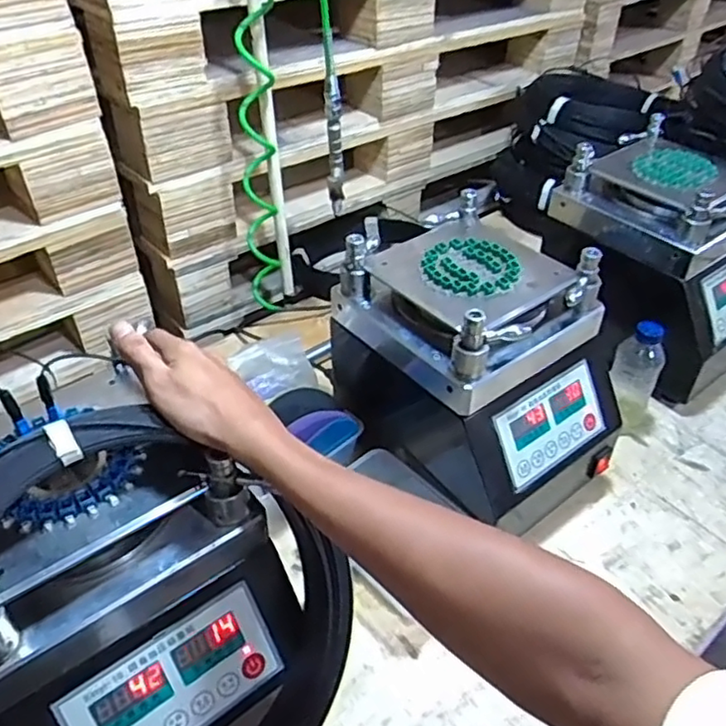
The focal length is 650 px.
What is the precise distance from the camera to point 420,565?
362mm

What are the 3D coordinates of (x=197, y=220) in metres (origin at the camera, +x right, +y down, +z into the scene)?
(-0.264, -0.227, 1.036)

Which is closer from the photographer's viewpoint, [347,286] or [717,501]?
[347,286]

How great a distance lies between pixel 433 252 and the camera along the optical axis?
2.385 feet

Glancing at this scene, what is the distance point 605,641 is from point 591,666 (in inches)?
0.60

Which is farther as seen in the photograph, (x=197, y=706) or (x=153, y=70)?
(x=153, y=70)

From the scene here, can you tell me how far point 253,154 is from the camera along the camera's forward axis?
3.494 ft

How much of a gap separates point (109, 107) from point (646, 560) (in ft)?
3.11

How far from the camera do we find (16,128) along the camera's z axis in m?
0.82

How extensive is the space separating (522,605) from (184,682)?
0.953 feet

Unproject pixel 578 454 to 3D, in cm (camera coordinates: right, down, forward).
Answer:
(25.2, 10.7, 75.6)

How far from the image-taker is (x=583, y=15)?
1.48 metres

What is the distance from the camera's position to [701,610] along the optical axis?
0.71m

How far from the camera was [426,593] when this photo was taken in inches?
14.30

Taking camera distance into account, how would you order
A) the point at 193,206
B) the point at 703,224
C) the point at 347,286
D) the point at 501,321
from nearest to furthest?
the point at 501,321 < the point at 347,286 < the point at 703,224 < the point at 193,206

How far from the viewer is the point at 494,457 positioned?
66.8 centimetres

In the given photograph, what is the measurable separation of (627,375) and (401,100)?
26.15 inches

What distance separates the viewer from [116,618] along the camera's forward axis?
1.472 feet

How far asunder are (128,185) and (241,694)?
2.575 ft

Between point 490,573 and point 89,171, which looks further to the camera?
point 89,171

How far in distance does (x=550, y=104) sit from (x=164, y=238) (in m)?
0.77

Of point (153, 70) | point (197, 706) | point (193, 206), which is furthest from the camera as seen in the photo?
point (193, 206)

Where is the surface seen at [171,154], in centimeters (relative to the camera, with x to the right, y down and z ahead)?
(-28.0, -30.5, 95.1)
